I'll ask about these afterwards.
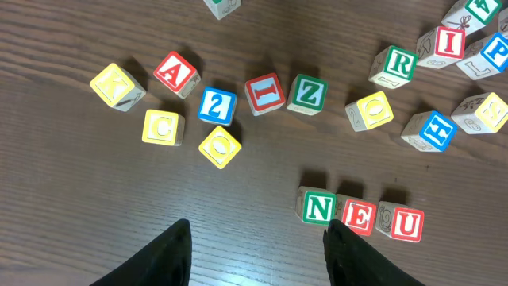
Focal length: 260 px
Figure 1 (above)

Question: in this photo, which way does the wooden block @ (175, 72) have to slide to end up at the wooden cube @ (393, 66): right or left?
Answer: Right

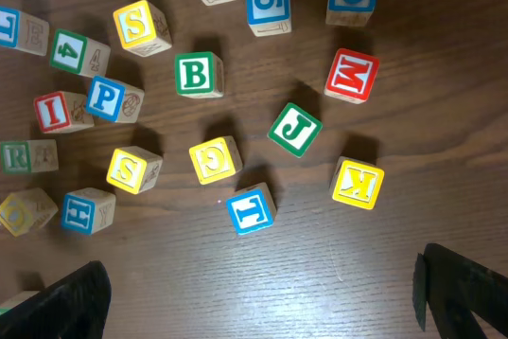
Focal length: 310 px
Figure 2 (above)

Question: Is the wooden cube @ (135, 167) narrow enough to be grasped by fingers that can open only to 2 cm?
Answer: No

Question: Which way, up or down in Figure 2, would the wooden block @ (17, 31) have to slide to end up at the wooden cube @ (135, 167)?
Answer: Down

